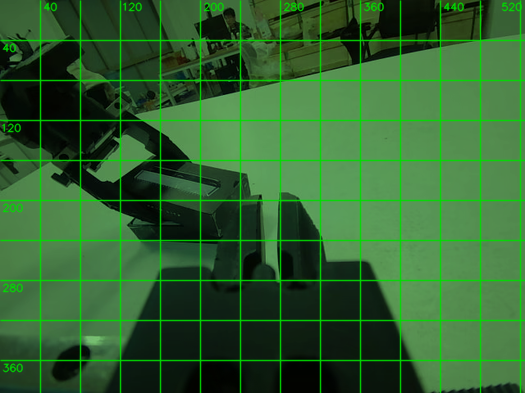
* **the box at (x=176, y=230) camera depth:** 21.3 cm
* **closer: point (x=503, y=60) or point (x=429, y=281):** point (x=429, y=281)
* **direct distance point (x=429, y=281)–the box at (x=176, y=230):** 18.8 cm
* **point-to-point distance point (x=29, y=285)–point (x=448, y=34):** 279.2 cm
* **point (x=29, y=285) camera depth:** 23.2 cm
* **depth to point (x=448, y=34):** 190.9 cm
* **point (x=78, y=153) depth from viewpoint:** 20.1 cm
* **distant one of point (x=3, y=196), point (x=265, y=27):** point (x=265, y=27)
